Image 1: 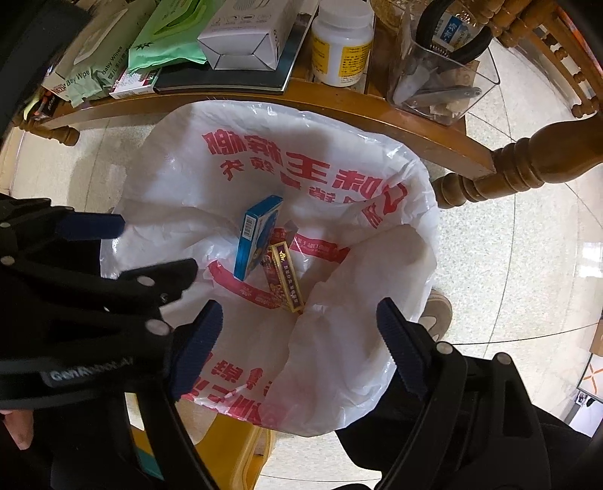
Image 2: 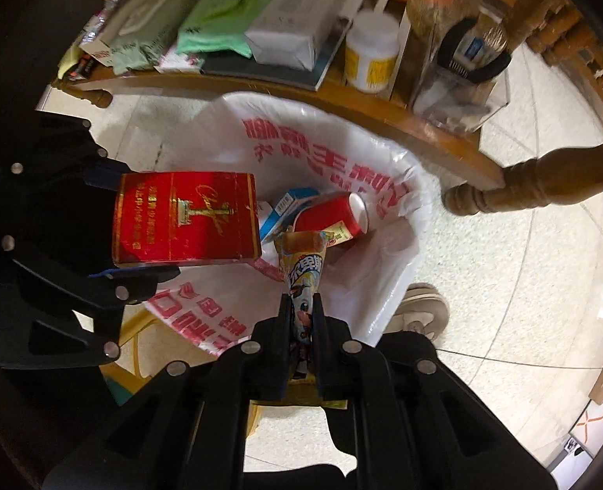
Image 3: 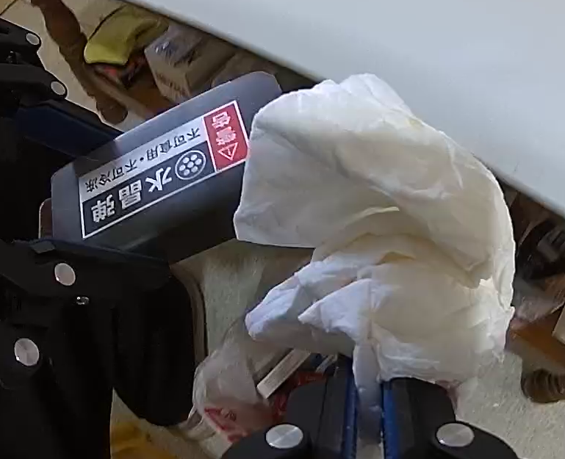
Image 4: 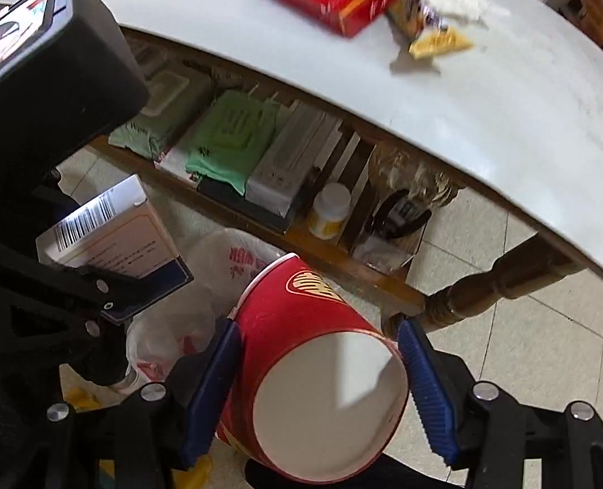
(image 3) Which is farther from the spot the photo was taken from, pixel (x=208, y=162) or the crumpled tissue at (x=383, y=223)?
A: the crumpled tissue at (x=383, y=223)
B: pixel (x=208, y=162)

B: pixel (x=208, y=162)

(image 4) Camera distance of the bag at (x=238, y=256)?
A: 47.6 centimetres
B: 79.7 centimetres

A: 47.6 centimetres

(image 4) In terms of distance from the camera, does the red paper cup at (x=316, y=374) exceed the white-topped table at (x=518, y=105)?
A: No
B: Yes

A: No

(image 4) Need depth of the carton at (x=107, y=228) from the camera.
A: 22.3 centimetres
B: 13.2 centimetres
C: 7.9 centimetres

B: 13.2 centimetres

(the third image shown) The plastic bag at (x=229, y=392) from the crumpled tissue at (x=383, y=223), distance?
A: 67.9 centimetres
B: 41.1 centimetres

B: 41.1 centimetres

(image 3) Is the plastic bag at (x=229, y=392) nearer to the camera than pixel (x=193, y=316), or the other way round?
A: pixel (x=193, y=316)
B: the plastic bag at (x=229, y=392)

B: the plastic bag at (x=229, y=392)

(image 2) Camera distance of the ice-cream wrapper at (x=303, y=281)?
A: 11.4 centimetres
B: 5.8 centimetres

A: 11.4 centimetres

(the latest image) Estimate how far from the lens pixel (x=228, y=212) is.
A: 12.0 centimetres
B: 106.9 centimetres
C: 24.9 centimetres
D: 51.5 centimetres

D: 51.5 centimetres

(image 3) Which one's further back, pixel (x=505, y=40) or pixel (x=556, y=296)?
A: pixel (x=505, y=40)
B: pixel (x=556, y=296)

B: pixel (x=556, y=296)

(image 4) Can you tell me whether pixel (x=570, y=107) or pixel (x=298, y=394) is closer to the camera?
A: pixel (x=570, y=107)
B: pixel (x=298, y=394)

B: pixel (x=298, y=394)

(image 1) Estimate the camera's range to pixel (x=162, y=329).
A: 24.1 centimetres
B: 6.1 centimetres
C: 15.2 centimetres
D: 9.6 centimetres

B: 6.1 centimetres

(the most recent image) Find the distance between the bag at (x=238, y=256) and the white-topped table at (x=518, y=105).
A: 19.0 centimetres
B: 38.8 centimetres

B: 38.8 centimetres

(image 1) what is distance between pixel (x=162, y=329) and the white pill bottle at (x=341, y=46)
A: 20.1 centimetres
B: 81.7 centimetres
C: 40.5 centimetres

A: 20.1 centimetres

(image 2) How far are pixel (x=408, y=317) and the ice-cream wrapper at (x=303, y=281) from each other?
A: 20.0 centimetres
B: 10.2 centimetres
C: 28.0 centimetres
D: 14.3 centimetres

C: 28.0 centimetres

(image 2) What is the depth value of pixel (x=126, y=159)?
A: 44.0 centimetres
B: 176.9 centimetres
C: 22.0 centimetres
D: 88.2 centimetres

A: 44.0 centimetres

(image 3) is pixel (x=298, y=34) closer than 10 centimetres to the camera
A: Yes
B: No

B: No

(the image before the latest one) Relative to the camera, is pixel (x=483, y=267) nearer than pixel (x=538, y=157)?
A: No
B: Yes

B: Yes

